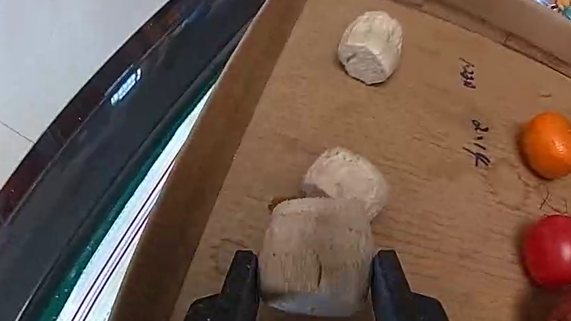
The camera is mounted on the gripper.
Q1. Suppose the planner mirrors the frame horizontally. Which side, left or right, holds the tomato @ [557, 242]?
A) left
B) right
A1. A

Q2. When the tomato @ [557, 242] is pulled away from the tan chunk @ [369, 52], which side of the tomato @ [557, 242] goes first, right or left?
A) left
B) right
A2. B

